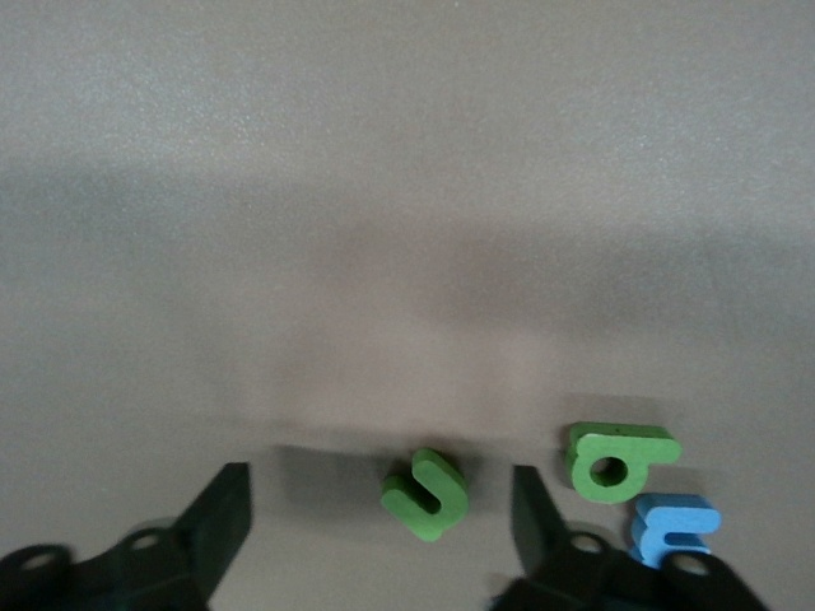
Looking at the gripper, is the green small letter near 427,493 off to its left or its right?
Right

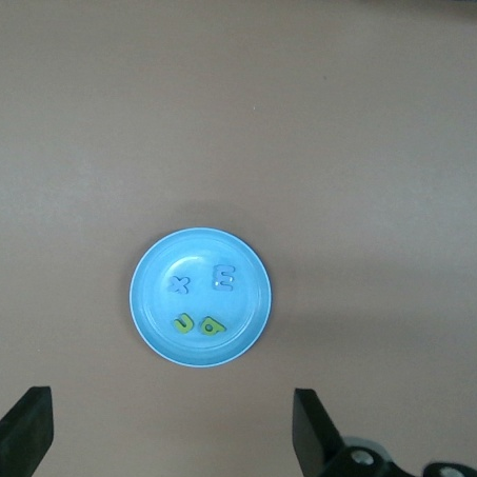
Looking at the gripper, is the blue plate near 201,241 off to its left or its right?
Right

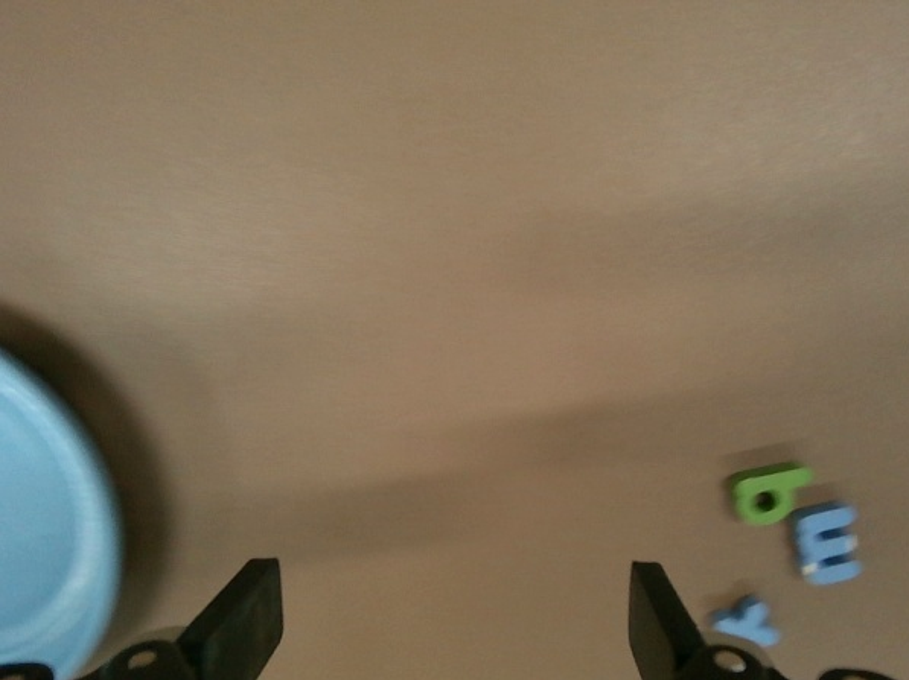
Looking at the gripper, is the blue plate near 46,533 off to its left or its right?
Left

